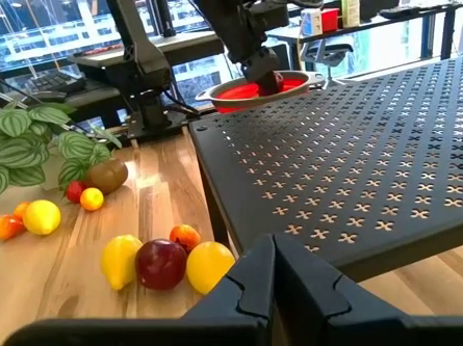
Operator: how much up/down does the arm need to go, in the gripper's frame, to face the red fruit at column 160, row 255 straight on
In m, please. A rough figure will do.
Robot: 0.11m down.
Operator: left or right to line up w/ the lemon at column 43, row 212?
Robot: Left.
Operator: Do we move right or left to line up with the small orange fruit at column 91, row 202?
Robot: Left.
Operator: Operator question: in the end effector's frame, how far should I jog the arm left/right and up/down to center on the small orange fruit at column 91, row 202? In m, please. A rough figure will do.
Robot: 0.24m left; 0.14m down.
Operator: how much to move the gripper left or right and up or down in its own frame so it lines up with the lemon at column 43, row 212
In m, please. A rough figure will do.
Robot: 0.28m left; 0.13m down.
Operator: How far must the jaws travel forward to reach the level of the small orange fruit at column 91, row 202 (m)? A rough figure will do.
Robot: Approx. 0.36m.
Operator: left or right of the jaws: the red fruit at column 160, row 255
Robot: Left.
